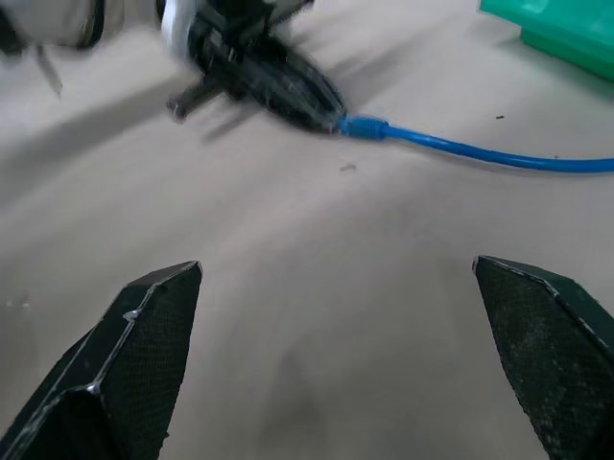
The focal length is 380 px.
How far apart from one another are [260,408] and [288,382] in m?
0.011

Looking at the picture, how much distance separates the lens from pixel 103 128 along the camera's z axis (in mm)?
263

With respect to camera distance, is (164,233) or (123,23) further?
(123,23)

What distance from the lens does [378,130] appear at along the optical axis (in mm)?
182

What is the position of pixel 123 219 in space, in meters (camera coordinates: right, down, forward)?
(-0.089, -0.005, 0.188)

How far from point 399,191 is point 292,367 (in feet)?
0.280

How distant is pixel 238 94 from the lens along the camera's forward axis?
23.5 cm

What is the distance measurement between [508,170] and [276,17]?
14.8 centimetres

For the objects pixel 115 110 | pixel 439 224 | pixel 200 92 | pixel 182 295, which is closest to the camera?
pixel 182 295

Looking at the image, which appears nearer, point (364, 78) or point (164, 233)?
point (164, 233)

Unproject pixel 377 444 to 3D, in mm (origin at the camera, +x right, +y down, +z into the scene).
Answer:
(19, 54, 95)

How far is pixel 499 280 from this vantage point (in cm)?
9.0

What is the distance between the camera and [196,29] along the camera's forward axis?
0.197 m

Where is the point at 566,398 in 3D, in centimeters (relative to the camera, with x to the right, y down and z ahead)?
(4.7, 3.0, 6.6)

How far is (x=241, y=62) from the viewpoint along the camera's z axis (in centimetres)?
20.5

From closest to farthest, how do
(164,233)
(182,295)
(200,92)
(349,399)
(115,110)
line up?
(182,295) → (349,399) → (164,233) → (200,92) → (115,110)

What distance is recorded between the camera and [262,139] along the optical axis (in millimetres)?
208

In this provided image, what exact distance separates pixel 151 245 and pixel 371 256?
0.099 meters

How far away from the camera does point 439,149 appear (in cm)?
17.0

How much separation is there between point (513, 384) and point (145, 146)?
0.225 metres

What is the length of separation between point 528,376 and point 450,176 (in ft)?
0.327

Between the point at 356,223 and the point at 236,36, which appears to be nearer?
the point at 356,223

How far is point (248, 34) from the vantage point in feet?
0.661
